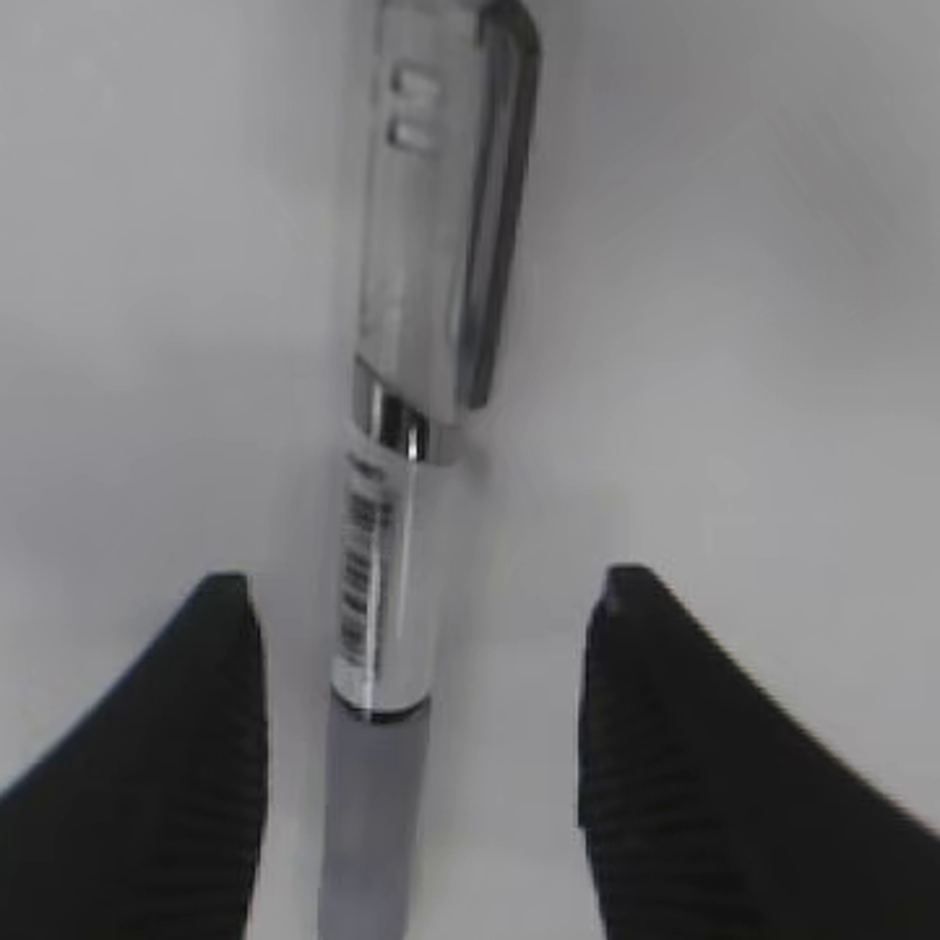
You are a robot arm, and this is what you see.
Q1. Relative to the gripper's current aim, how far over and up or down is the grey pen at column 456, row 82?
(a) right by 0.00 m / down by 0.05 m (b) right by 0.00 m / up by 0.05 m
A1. (b) right by 0.00 m / up by 0.05 m

